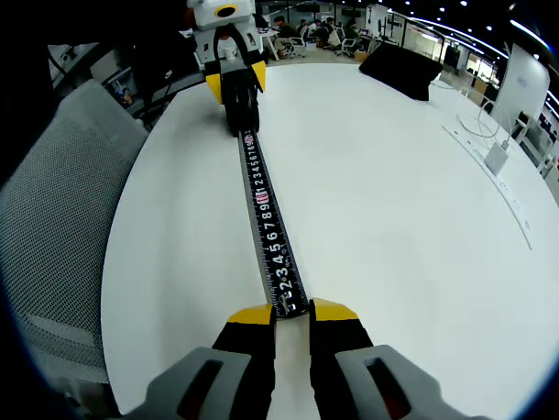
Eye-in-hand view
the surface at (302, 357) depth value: 0.10 metres
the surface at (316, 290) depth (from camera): 0.13 metres
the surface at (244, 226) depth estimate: 0.17 metres
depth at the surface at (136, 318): 0.12 metres
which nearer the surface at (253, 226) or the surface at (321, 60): The surface at (253, 226)
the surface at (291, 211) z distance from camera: 0.17 metres
